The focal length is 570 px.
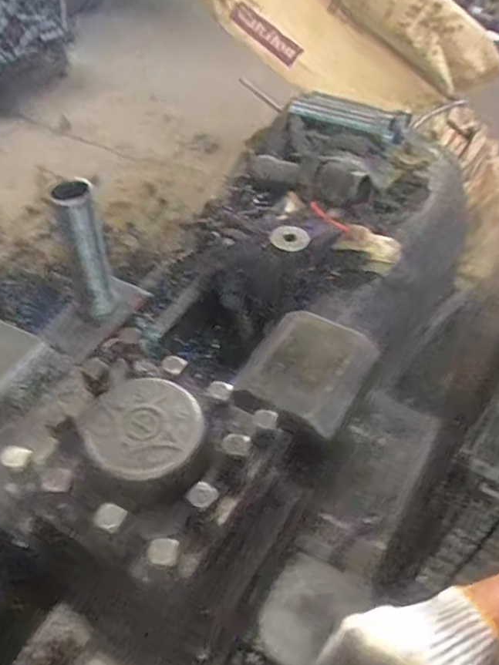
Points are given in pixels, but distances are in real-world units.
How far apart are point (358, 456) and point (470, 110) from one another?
3.414 feet

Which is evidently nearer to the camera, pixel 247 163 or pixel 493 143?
pixel 247 163

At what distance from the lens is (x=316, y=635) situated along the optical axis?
0.498 meters

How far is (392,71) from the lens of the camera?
1.248 metres

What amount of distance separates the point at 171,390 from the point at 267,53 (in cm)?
108.1

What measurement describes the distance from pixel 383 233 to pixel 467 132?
754 mm

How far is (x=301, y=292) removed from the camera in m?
0.813

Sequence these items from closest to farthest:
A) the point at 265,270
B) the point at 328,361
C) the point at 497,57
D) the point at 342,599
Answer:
the point at 342,599 < the point at 328,361 < the point at 265,270 < the point at 497,57

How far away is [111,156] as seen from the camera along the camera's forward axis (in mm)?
2413

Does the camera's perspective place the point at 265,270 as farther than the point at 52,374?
Yes

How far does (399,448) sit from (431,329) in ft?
1.984

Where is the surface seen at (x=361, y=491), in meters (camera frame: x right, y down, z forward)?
(0.118, 0.168, 0.605)

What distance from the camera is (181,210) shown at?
225.7 cm

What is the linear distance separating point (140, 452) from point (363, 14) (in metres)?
1.140

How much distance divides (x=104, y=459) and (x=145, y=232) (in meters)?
1.806

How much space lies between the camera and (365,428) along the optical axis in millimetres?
659

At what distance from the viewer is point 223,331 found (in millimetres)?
833

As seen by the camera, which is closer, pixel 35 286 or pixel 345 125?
pixel 345 125

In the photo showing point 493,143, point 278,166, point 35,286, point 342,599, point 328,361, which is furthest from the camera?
point 35,286

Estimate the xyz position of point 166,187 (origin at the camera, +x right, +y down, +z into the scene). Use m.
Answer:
(-0.365, -0.642, 2.515)

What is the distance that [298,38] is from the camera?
129.0cm

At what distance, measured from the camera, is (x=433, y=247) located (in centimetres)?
98.3

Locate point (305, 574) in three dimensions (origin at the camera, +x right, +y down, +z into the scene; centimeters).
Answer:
(5.2, 22.3, 52.6)
